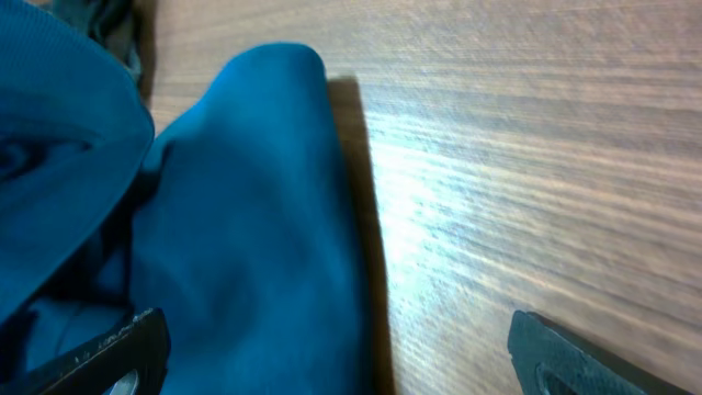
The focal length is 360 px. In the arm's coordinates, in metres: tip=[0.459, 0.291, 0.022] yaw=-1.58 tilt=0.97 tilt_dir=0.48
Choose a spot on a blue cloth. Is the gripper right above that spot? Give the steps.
Blue cloth: pixel (261, 239)
Where the gripper would land: (403, 331)
Offset right in the image ≈ -0.055 m
Offset up in the image ≈ 0.036 m
Image right, in the arm's axes = (cos(yaw), sin(yaw)) = (cos(-1.58), sin(-1.58)) = (-0.009, -1.000)
Image up, in the arm's axes = (-sin(yaw), cos(yaw)) = (1.000, -0.009)
Move = offset right * image right + offset up * image up = -0.055 * (-0.009, -1.000) + 0.036 * (1.000, -0.009) = (0.036, 0.055) m
Target = tip + move = (0.459, 0.291) + (0.036, 0.055) = (0.495, 0.346) m
Length of the move = sqrt(0.036^2 + 0.055^2) = 0.066 m
Lined up (within 0.02 m)? 0.066 >= 0.02, so no
